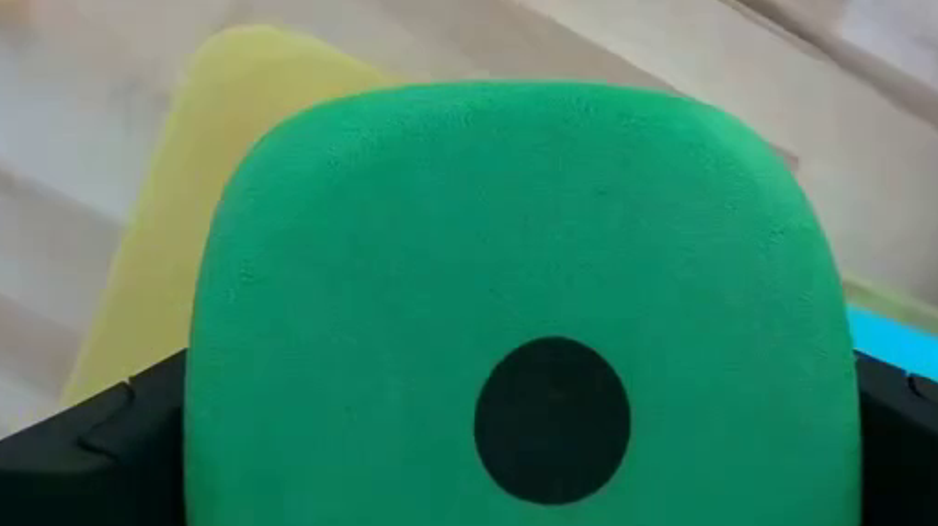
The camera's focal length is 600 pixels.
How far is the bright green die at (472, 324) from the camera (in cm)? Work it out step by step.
Real size ≈ 7.0 cm
Endpoints: (194, 324), (846, 324)
Size in the image = 846 − 194 = 652 px
Depth = focal length × real size / size in the image = 600 × 7.0 / 652 = 6.4 cm
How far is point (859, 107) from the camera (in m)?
0.21
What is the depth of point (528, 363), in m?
0.06
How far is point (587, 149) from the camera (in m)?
0.06
